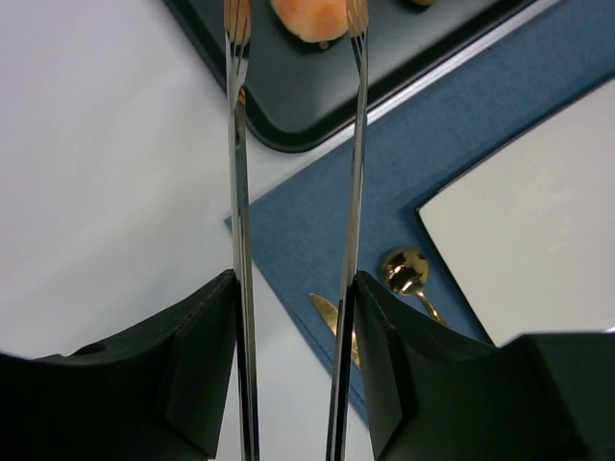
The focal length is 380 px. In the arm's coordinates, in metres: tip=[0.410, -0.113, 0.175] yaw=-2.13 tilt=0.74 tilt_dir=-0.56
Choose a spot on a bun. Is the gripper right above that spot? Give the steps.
Bun: at (309, 14)
Where the gripper would land: (302, 227)
Error right in the picture ≈ 0.007 m
Error up in the picture ≈ 0.149 m
Picture right, in the arm's axes = (cos(yaw), sin(yaw)) = (cos(-2.13), sin(-2.13)) = (-0.531, -0.848)
Picture up, in the arm's axes = (-sin(yaw), cos(yaw)) = (0.848, -0.531)
Move = error right · picture right + error up · picture up = 0.007 · (-0.531, -0.848) + 0.149 · (0.848, -0.531) = (0.123, -0.085) m
New position = tip + move = (0.410, -0.113) + (0.123, -0.085) = (0.533, -0.198) m
Distance to move = √(0.123² + (-0.085)²) = 0.150 m
Lined up (within 0.02 m)? 0.150 ≥ 0.02, so no
